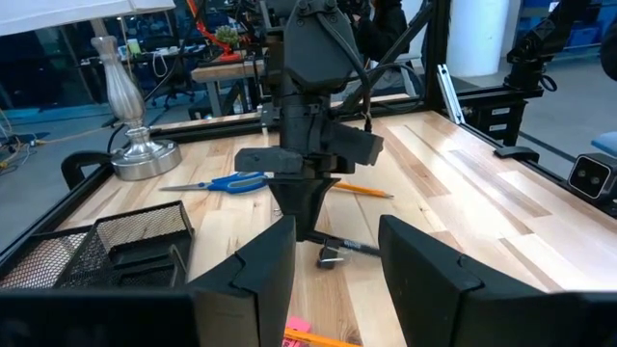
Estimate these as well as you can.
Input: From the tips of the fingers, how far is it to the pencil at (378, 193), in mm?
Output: 351
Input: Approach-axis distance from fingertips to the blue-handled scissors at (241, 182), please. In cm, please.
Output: 37.5
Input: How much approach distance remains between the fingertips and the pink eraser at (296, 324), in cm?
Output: 11.4
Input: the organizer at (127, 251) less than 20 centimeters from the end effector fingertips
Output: No
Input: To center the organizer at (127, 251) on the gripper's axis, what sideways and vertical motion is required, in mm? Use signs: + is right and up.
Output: -241, -165
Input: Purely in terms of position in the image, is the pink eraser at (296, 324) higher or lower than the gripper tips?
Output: Lower
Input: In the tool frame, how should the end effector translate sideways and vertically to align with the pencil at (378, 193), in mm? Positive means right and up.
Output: 86, -120
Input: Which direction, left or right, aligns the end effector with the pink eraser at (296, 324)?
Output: left
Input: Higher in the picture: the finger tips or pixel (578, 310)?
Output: The finger tips
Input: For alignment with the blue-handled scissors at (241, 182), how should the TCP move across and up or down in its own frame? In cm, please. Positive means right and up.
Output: -12.3, -12.6
